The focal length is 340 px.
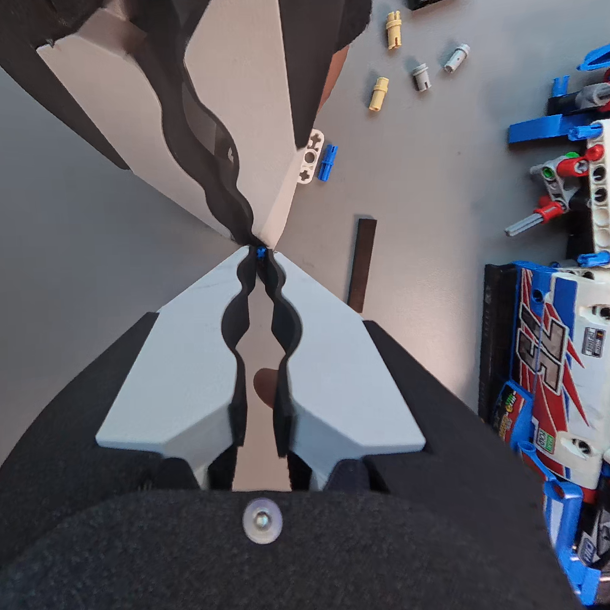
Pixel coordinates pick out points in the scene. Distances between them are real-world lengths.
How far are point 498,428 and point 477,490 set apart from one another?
161mm

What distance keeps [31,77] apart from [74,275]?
100mm

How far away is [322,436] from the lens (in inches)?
2.78

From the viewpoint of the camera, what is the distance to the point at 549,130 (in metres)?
0.14

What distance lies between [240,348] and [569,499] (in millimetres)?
167

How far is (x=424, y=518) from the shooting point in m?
0.06

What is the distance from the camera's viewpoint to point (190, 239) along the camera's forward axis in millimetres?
159

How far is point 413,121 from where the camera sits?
155 mm

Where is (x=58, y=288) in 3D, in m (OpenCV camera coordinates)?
(-0.126, -0.008, 0.158)

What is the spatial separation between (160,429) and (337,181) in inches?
5.23

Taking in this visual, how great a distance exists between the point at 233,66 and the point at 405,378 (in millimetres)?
84

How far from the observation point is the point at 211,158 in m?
0.12

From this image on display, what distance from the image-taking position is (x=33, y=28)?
69mm

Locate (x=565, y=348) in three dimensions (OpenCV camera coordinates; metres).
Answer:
(0.110, 0.018, 0.163)

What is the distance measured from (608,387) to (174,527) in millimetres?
176

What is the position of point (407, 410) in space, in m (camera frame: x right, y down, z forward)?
(0.020, 0.021, 0.074)

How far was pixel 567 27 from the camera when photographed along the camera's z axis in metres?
0.15

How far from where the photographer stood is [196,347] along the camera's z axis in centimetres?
8.3
